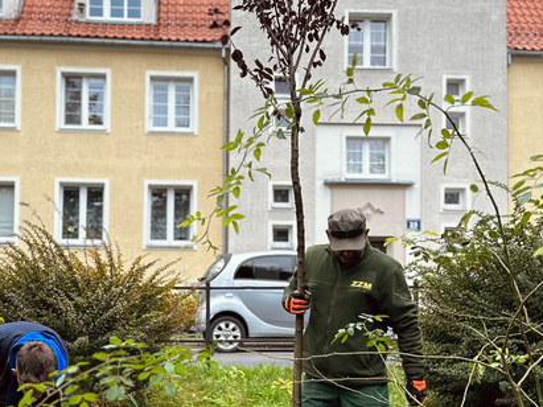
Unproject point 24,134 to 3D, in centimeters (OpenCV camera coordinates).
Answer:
(-622, -175, 2224)

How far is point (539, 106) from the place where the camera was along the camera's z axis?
23947 millimetres

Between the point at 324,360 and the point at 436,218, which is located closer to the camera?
the point at 324,360

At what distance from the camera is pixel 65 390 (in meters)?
2.91

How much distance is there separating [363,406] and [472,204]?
18.2 m

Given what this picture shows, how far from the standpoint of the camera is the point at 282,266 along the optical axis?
15079mm

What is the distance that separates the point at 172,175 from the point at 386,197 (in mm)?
5413

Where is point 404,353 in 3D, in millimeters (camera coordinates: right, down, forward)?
(762, 861, 5173)

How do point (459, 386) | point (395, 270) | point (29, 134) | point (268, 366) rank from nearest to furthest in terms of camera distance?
point (395, 270) < point (459, 386) < point (268, 366) < point (29, 134)

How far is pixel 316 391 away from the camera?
5.25m

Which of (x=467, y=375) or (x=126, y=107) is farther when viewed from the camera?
(x=126, y=107)

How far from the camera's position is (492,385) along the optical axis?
6.35m

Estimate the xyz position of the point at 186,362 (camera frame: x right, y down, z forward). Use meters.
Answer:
(-0.29, 0.55, 3.05)

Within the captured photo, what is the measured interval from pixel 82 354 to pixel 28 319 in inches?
22.7

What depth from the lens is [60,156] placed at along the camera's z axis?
22.3m

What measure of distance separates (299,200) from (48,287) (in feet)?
10.00

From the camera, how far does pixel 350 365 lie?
17.0ft

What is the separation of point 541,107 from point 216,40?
8.62 m

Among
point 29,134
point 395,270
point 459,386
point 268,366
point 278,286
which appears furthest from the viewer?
point 29,134

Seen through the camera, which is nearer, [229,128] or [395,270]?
[395,270]

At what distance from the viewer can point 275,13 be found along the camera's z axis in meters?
5.18

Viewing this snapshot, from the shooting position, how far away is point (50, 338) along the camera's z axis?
5046 mm

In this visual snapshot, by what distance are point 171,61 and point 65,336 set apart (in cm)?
1654
